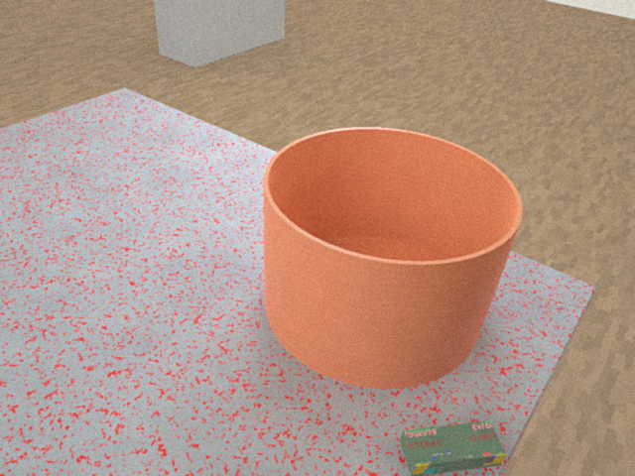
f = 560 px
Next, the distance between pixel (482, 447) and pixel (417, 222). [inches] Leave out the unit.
11.0
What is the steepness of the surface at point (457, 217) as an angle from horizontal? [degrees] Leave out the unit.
89
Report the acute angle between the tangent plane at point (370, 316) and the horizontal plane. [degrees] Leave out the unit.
89
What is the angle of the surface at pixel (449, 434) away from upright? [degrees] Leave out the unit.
90
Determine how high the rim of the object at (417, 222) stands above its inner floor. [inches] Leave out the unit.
5.5
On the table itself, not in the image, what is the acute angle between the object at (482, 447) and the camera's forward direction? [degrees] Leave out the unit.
78
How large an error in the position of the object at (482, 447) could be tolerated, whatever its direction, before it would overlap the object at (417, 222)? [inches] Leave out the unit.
2.1
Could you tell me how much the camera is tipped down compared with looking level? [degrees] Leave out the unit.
36
